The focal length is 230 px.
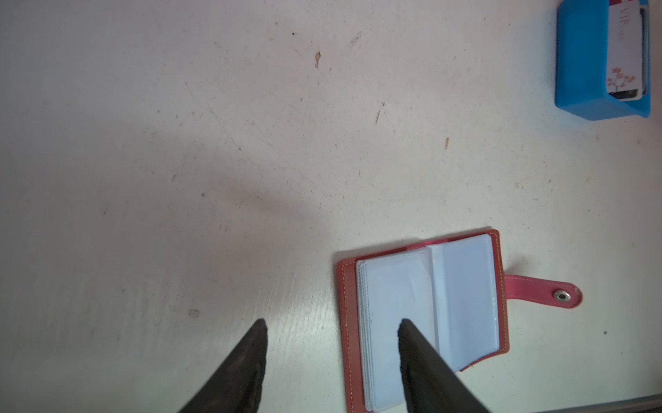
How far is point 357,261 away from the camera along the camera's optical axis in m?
0.16

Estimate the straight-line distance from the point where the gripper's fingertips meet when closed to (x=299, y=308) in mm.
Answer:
59

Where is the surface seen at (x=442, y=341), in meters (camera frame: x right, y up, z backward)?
(0.084, -0.100, -0.178)

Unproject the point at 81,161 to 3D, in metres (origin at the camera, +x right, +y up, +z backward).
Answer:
(-0.123, 0.019, -0.113)

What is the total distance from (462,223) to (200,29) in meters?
0.23

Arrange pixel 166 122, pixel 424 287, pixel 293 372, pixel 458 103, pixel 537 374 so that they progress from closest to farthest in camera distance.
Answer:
pixel 166 122 → pixel 293 372 → pixel 424 287 → pixel 458 103 → pixel 537 374

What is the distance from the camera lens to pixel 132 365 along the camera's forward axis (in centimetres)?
11.8

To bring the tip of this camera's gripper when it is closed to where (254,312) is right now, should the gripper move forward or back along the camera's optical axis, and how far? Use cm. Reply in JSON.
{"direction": "forward", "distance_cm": 4.5}

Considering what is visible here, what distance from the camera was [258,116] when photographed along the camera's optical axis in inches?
5.58

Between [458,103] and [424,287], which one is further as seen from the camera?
[458,103]

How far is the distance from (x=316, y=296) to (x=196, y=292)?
7.0cm

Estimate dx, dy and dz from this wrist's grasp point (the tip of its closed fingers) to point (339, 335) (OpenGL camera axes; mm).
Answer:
(5, -32, -62)

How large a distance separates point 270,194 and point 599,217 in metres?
0.38

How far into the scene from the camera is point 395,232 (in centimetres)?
17.4

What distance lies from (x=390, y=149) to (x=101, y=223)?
0.577 feet

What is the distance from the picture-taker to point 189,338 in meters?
0.13

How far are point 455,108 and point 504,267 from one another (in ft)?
0.48

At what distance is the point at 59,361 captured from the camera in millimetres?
109

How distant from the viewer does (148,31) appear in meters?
0.12

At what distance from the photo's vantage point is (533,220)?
0.763 ft

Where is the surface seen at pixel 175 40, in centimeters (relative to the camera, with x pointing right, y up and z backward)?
(-8.7, 8.4, -12.8)

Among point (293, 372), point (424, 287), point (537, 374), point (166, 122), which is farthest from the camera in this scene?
point (537, 374)

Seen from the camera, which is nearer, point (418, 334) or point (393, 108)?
point (418, 334)

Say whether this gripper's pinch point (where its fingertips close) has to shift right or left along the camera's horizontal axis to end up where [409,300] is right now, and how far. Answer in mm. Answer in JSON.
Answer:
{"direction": "right", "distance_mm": 55}

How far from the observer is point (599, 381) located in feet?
0.88

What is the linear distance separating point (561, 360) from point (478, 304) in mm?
150
